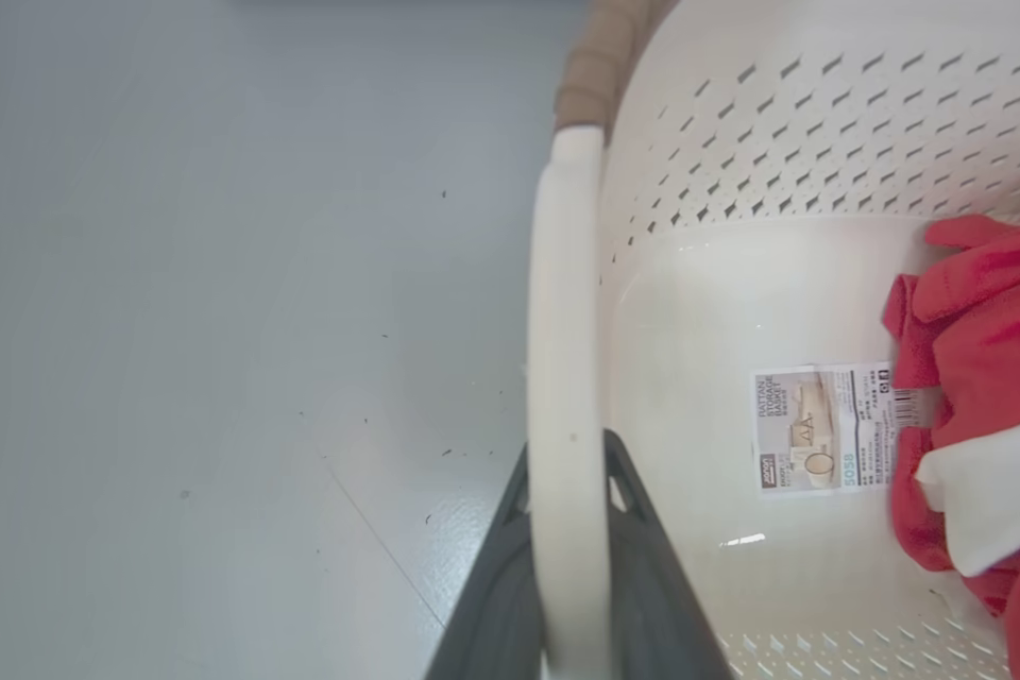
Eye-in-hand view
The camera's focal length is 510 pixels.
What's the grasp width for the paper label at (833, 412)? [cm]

around 7.6 centimeters

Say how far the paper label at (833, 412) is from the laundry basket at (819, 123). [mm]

around 127 millimeters

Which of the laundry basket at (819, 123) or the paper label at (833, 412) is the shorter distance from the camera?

the laundry basket

